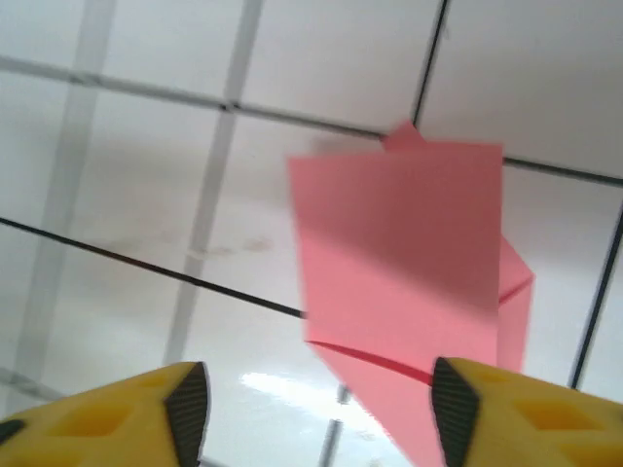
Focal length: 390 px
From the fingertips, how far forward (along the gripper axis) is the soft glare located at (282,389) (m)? 0.081 metres
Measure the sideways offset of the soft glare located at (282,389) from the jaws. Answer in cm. Left 1.8 centimetres
